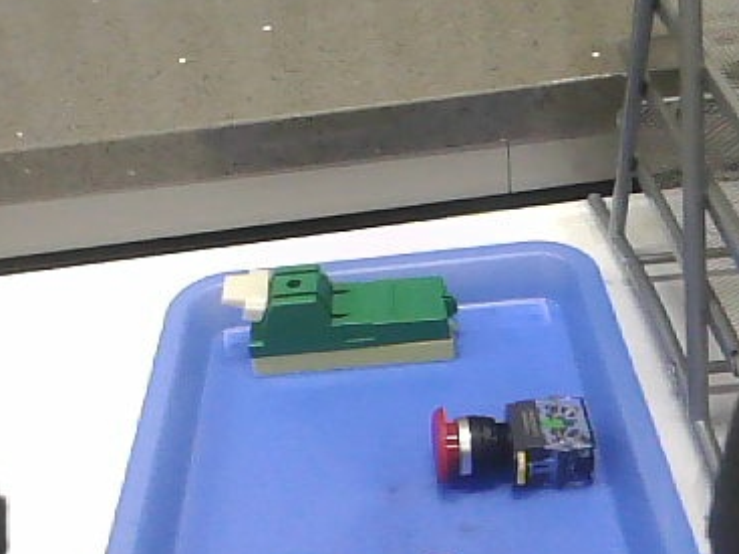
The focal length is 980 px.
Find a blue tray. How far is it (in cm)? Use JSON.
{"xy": [260, 476], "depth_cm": 51.0}
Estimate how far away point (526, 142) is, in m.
0.663
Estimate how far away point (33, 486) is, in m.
0.526
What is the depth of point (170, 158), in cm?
65.1
